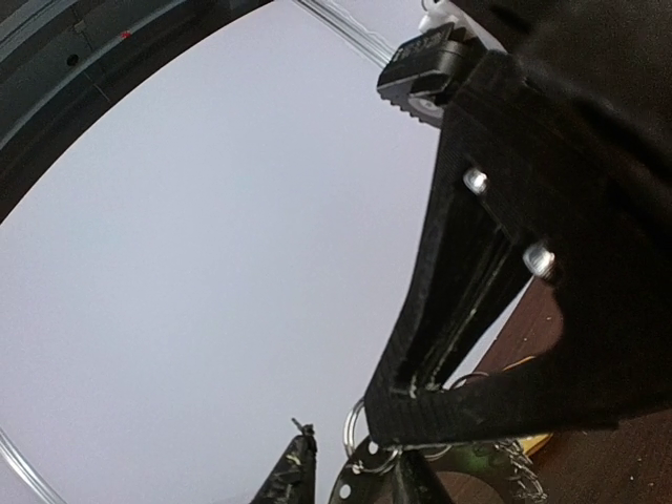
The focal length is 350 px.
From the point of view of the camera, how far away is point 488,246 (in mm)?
67

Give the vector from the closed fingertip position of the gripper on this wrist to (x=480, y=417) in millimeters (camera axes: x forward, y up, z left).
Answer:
(-43, 27, -21)

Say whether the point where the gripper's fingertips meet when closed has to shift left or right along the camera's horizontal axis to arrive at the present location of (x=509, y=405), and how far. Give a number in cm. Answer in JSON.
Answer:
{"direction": "right", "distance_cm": 2.2}

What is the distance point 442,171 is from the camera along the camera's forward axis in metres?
0.06

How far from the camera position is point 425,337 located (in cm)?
7.4

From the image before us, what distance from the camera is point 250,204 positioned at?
0.64 meters

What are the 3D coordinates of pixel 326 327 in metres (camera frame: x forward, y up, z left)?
(0.633, -0.117, 0.037)

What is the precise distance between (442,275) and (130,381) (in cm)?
66.1

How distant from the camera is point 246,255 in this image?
625 millimetres

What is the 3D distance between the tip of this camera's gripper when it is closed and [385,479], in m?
0.01

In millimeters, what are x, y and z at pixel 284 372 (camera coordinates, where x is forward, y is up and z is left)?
(602, -195, 111)

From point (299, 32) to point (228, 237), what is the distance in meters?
0.54

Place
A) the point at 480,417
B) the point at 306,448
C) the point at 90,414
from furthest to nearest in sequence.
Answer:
the point at 90,414 → the point at 306,448 → the point at 480,417

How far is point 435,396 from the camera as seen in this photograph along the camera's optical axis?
6.5 cm

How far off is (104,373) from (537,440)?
0.71 m

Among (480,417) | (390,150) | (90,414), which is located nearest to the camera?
(480,417)

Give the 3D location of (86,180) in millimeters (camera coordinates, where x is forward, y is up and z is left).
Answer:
(570, 167, 526)

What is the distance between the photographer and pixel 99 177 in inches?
22.73

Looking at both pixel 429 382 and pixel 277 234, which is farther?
pixel 277 234

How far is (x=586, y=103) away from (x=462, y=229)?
0.04m

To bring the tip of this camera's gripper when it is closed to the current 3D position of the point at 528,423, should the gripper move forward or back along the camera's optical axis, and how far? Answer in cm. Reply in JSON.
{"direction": "back", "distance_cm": 5.3}

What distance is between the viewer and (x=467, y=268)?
0.224 ft

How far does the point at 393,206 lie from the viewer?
700 mm

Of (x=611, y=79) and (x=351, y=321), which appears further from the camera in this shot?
(x=351, y=321)

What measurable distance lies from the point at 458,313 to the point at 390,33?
0.80m

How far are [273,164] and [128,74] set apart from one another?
2431 millimetres

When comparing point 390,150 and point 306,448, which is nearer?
point 306,448
